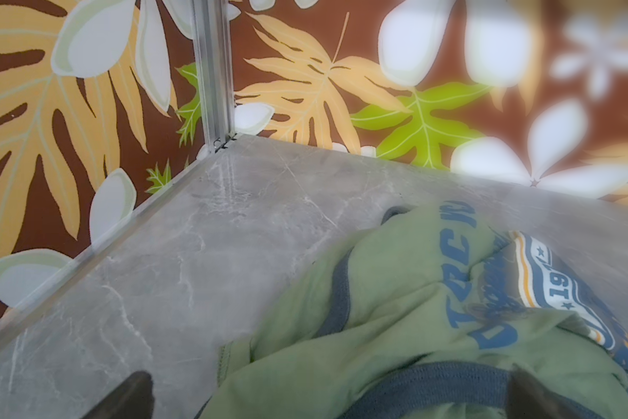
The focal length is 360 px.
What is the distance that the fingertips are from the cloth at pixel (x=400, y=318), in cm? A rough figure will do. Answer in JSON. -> {"answer_cm": 12}
